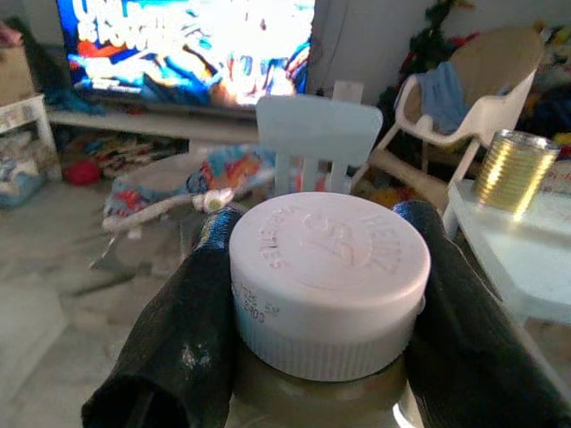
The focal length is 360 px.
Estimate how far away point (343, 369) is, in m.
0.061
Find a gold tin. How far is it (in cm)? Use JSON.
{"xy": [509, 168], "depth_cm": 80.8}
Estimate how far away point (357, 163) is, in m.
1.014
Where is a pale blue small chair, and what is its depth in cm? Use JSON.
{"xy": [318, 144], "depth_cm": 100.8}
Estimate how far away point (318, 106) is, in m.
0.966
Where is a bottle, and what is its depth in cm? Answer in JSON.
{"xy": [328, 276], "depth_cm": 5.9}
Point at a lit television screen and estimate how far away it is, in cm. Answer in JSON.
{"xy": [187, 45], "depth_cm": 150.3}
